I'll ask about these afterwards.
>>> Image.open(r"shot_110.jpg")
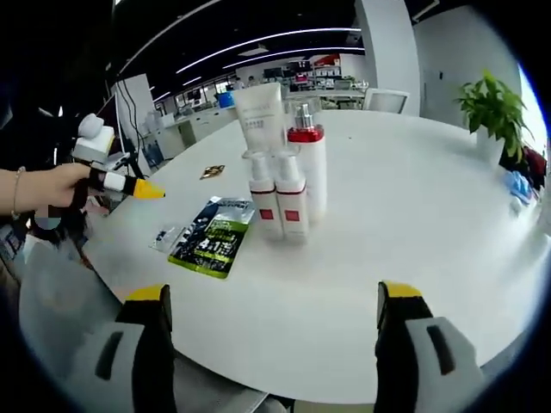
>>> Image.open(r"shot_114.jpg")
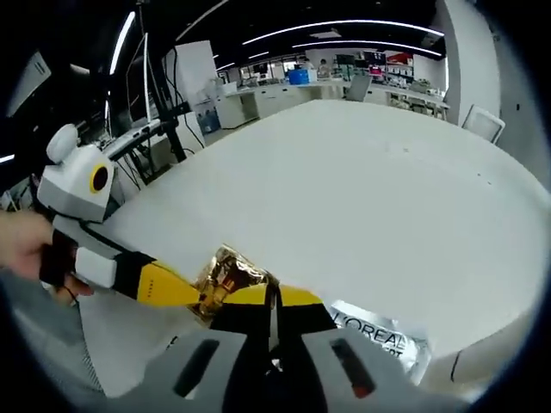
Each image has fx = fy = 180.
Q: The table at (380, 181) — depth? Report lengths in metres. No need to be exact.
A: 0.23 m
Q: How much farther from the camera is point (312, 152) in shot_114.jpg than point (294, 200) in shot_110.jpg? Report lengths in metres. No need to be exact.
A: 0.14 m
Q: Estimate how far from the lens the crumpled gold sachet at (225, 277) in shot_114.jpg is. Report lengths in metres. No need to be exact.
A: 0.12 m
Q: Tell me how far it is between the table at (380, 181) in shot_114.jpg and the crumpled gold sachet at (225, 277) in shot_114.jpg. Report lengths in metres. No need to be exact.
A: 0.23 m
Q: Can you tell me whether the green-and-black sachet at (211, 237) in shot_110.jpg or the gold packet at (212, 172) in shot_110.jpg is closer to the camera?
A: the green-and-black sachet
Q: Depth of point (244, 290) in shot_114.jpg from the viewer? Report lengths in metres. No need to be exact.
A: 0.10 m
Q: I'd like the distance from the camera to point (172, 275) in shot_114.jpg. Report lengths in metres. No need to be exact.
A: 0.11 m
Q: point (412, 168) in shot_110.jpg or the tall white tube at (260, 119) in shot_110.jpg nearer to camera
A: the tall white tube at (260, 119) in shot_110.jpg
